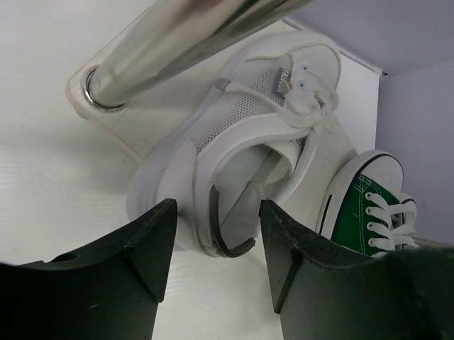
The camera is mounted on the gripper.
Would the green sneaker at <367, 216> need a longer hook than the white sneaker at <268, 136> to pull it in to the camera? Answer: yes
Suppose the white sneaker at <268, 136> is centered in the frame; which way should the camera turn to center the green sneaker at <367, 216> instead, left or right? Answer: right
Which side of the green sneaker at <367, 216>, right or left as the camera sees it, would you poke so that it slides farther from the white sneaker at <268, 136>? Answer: left
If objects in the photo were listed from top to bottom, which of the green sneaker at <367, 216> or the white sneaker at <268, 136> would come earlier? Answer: the white sneaker
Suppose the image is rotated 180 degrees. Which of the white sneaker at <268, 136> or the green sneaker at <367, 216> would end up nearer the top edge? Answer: the green sneaker
